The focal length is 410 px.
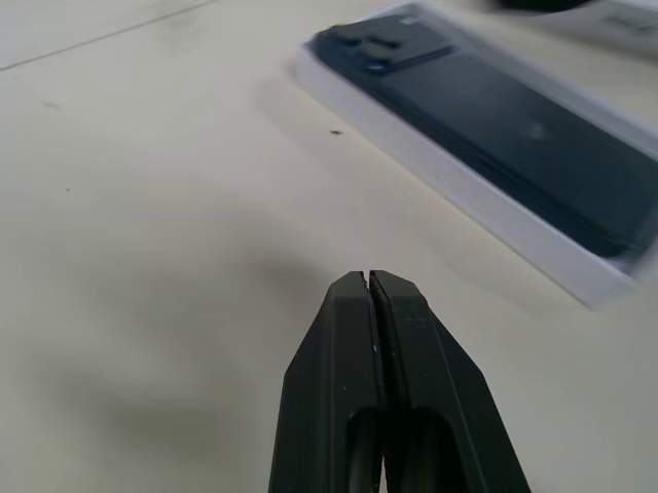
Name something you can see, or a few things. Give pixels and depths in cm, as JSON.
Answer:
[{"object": "white box", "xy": [484, 212], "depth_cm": 16.1}]

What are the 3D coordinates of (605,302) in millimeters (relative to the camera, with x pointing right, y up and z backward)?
(105, -21, -153)

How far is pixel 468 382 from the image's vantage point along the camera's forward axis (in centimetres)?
6.3

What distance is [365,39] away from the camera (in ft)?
0.65

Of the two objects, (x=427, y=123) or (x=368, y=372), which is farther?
(x=427, y=123)

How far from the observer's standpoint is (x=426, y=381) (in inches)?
2.38

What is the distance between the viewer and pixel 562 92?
0.20 metres

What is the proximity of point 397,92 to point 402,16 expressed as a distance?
0.07 m

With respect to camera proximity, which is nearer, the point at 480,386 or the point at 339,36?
the point at 480,386

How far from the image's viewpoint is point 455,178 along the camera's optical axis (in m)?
0.16

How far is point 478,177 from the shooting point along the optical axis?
0.15 m

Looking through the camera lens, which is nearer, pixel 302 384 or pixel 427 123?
pixel 302 384

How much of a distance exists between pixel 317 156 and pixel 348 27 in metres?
0.07

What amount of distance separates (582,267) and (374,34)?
0.478ft

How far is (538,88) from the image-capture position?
20.1cm

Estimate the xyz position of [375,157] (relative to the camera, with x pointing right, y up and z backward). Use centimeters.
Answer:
(2.1, 4.2, -18.6)

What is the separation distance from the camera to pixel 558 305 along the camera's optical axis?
0.15m
